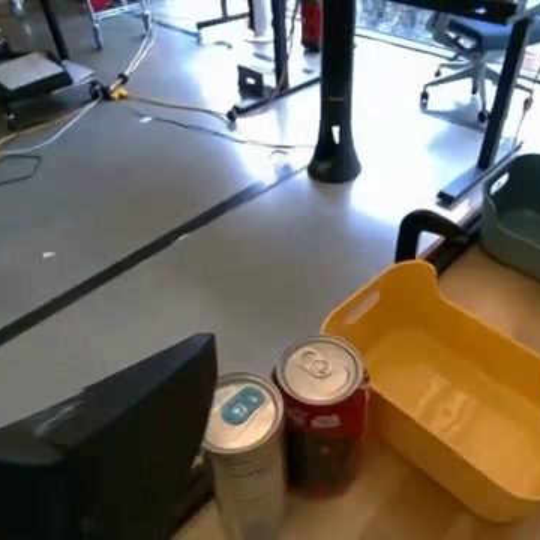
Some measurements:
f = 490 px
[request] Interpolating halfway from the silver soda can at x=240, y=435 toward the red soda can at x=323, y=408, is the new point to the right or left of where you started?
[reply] right
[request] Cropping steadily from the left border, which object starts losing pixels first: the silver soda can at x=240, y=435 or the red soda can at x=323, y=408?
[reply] the silver soda can
